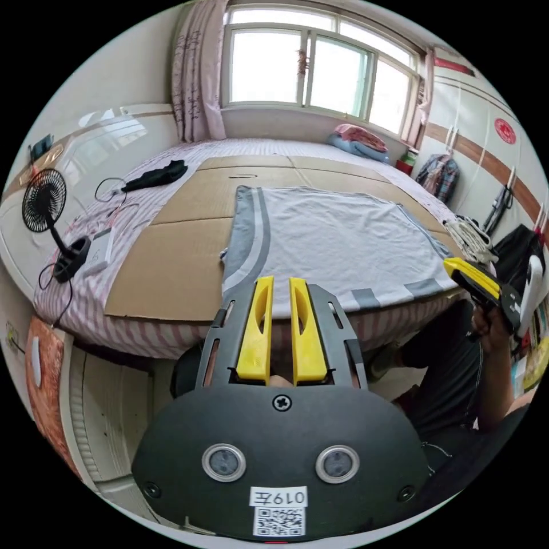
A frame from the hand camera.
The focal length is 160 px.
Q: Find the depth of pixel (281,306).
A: 10.3 inches
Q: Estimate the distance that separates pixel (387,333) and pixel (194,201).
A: 28.5 inches
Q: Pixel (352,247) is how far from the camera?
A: 14.9 inches
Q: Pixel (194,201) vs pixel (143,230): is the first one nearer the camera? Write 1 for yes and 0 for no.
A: 0
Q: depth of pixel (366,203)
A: 21.1 inches
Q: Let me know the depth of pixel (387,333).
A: 13.7 inches
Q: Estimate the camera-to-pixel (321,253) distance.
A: 13.9 inches
